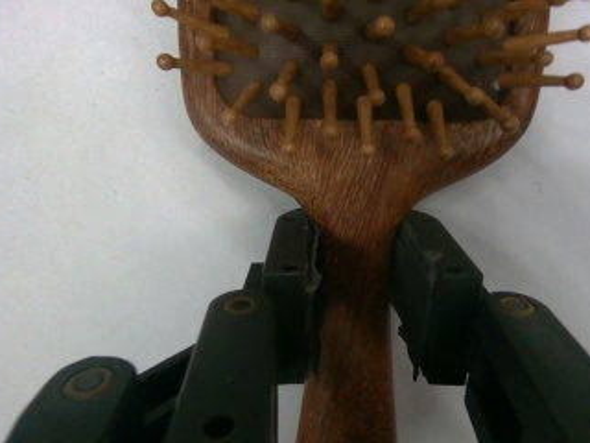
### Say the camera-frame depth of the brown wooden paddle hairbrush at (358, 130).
About 7.9 cm from the camera.

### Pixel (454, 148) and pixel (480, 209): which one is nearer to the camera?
I'd say pixel (454, 148).

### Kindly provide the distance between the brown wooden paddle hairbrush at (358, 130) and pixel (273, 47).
Roughly 2.2 cm in a straight line.

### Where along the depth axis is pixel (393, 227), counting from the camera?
It's roughly 8.3 cm from the lens.

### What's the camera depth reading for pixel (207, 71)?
It's about 7.7 cm away.

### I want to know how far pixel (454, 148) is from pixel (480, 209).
It's about 3.3 cm.

